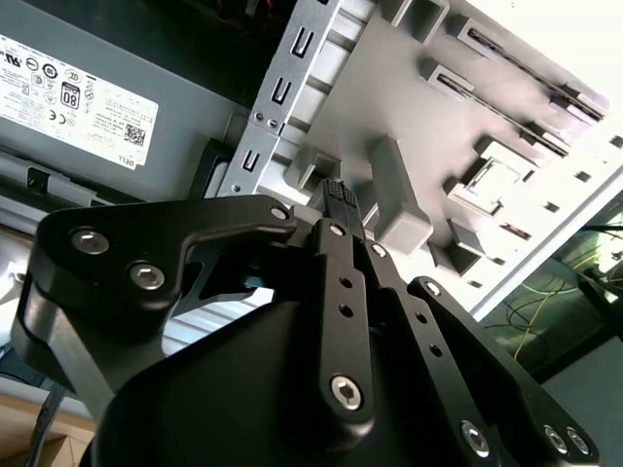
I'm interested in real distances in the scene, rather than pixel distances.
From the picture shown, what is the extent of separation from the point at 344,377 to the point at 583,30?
0.367 metres

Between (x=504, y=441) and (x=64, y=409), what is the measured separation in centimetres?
114.1

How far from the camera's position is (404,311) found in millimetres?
95

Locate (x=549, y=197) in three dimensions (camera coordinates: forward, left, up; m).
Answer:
(0.387, -0.243, 0.035)

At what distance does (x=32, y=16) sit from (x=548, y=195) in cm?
42.8

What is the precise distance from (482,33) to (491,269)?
261 millimetres

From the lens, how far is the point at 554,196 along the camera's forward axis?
0.386m

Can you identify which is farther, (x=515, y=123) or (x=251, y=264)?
(x=515, y=123)

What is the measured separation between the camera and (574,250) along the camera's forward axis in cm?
140.4

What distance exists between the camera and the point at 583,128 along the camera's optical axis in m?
0.339

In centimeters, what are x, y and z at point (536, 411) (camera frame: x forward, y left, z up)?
(8.3, -4.9, -3.9)

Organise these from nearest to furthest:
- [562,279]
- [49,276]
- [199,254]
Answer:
[49,276] < [199,254] < [562,279]

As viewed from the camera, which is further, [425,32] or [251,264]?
[425,32]

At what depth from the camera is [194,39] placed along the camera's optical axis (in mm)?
242

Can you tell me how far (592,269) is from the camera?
4.795 ft

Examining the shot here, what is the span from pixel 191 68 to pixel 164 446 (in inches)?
7.52

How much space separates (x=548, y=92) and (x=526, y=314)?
1.535 metres

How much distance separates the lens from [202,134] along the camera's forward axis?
0.653ft

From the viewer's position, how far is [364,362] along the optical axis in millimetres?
73

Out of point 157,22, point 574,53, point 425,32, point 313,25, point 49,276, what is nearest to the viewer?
point 49,276

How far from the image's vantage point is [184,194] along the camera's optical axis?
0.719 feet

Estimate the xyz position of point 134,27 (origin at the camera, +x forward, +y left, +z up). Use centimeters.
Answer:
(20.8, 9.6, 11.1)

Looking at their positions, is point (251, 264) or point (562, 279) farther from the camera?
point (562, 279)
